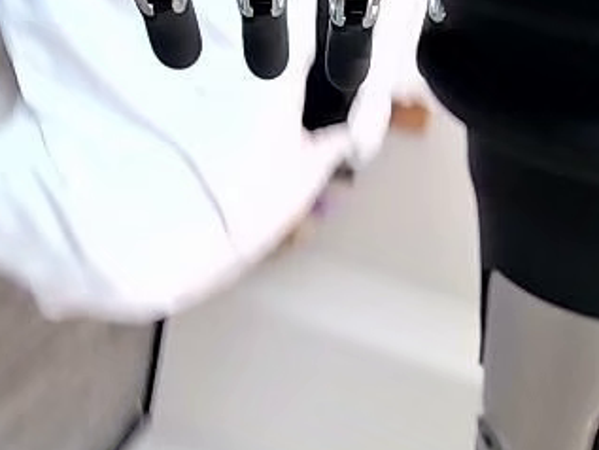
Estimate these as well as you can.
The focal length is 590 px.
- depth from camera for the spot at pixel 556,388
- Roughly 7.4 cm from the viewpoint.
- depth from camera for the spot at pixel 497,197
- Roughly 7.0 cm from the viewpoint.
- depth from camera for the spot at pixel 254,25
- Roughly 17.2 cm from the viewpoint.
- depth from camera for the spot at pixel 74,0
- Roughly 49.3 cm from the viewpoint.
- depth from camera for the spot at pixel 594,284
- Roughly 6.5 cm from the viewpoint.
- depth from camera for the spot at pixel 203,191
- Roughly 56.2 cm from the viewpoint.
